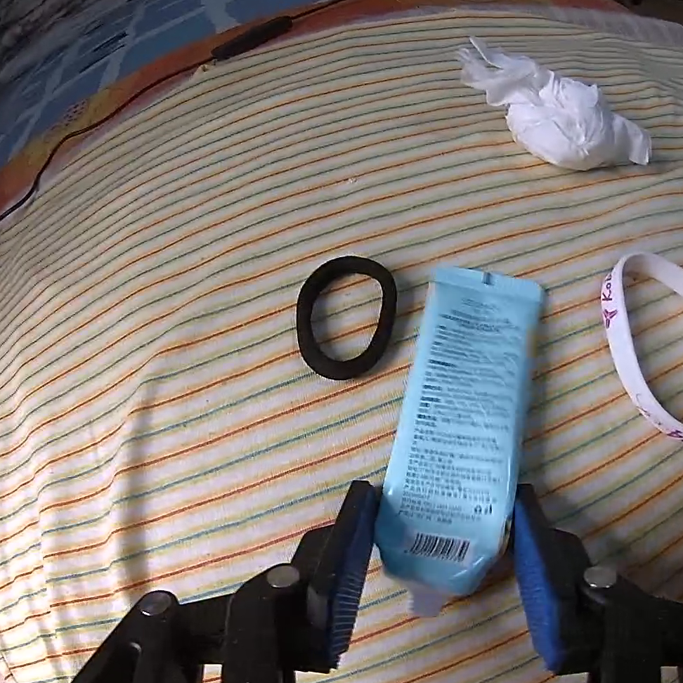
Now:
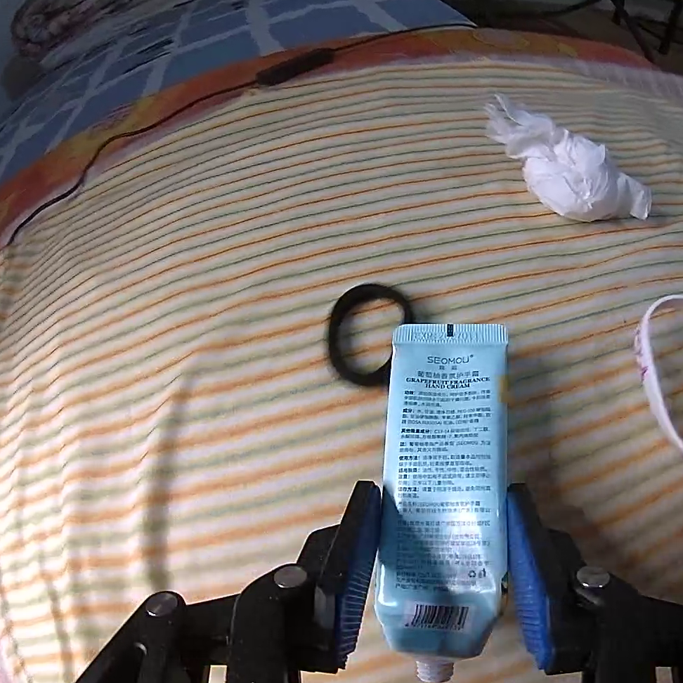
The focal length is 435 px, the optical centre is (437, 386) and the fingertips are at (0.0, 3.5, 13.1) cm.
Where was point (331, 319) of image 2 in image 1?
[302, 302]
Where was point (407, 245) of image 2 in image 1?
[383, 210]
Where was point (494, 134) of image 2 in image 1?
[471, 81]
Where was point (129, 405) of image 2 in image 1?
[96, 421]
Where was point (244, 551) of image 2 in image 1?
[225, 574]
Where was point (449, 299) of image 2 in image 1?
[434, 267]
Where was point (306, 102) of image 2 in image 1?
[265, 71]
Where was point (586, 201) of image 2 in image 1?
[581, 146]
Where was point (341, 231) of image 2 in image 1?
[310, 201]
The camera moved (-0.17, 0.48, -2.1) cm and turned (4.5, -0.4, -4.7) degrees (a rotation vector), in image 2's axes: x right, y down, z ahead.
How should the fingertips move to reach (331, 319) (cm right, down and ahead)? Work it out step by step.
Same point in image 1: (302, 302)
Lens distortion: too large to triangulate
Depth ≈ 15.9 cm
Right of the camera = (x − centre x) × depth / focal length = (331 − 437) × 15.9 / 435 = -3.9 cm
Down from the camera = (y − centre y) × depth / focal length = (319 − 386) × 15.9 / 435 = -2.4 cm
From the fingertips = (right, down, depth) − fingertips = (-3.9, -2.4, 15.9) − (0.0, 3.5, 13.1) = (-3.9, -5.9, 2.8) cm
Between the fingers? no
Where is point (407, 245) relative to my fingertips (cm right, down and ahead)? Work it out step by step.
Same point in image 1: (383, 210)
Lens distortion: small
Corrected for the turn = (383, 210) rotated by (-4.5, 0.4, 4.7) degrees = (400, 245)
Disparity in x = 400 − 407 = -7 px, too small to triangulate
Depth ≈ 18.4 cm
Right of the camera ≈ -1.3 cm
Down from the camera ≈ -6.2 cm
From the fingertips = (right, down, depth) − fingertips = (-1.3, -6.2, 18.4) − (0.0, 3.5, 13.1) = (-1.3, -9.7, 5.3) cm
Between the fingers? no
